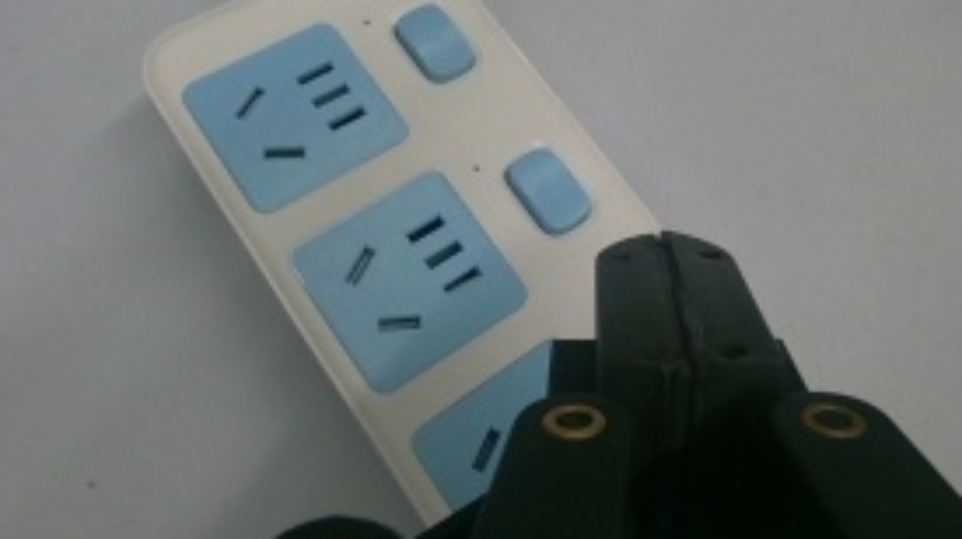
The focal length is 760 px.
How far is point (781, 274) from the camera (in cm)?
19.1
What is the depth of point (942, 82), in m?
0.220
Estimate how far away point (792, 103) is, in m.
0.209
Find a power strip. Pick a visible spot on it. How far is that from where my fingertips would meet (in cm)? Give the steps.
Where the fingertips would meet: pixel (652, 299), depth ≈ 11.4 cm
Power strip: pixel (425, 201), depth ≈ 15.2 cm
Ahead = object depth - fingertip depth = 15.2 - 11.4 = 3.8 cm
Right of the fingertips ≈ -4.2 cm
Down from the fingertips ≈ -1.7 cm
Distance = sqrt(ahead^2 + right^2 + down^2) = sqrt(3.8^2 + (-4.2)^2 + (-1.7)^2) = 5.9 cm
